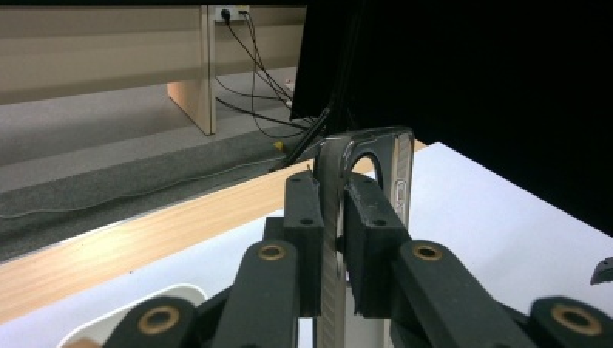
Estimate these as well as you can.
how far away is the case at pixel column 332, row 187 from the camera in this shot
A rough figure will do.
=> 0.1 m
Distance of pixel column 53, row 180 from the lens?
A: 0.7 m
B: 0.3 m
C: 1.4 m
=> C: 1.4 m
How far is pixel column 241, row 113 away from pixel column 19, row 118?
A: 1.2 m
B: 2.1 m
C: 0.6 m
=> A: 1.2 m
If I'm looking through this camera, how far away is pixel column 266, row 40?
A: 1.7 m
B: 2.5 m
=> A: 1.7 m
